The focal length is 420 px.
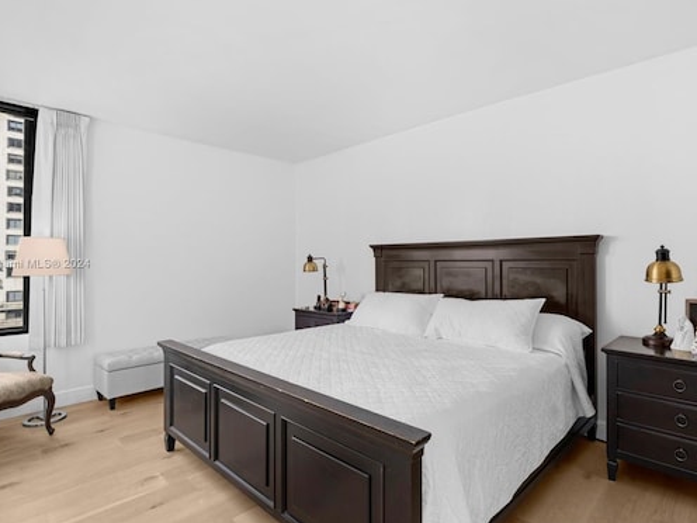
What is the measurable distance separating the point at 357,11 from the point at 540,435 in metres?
2.43

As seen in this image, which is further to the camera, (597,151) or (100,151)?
(100,151)

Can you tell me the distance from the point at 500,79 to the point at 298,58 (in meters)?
1.48

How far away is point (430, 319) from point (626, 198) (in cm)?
163

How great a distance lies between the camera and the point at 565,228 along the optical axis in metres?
3.15

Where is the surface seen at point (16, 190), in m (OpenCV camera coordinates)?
(-2.92, -0.62, 3.77)

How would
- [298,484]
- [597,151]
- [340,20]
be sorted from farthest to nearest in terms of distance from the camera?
1. [597,151]
2. [340,20]
3. [298,484]

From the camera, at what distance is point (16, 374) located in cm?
309

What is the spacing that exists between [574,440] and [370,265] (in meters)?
2.57

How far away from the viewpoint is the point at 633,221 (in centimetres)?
283

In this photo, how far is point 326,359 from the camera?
8.26ft

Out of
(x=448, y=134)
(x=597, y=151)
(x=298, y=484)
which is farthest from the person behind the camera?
(x=448, y=134)

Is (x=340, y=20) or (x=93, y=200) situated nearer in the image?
(x=340, y=20)

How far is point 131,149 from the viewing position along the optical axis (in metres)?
4.25

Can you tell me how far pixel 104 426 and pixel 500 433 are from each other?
305 centimetres

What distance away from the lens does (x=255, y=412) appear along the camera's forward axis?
2099 mm

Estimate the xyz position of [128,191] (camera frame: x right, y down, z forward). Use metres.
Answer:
(-2.18, -0.69, 4.24)

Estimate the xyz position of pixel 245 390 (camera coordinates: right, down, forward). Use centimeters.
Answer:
(-53, 66, 216)

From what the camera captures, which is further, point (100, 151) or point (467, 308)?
point (100, 151)

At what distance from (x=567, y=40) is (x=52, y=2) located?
2866 mm

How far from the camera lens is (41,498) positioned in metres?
2.34

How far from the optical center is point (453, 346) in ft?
9.30

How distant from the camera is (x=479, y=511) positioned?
1.62 meters
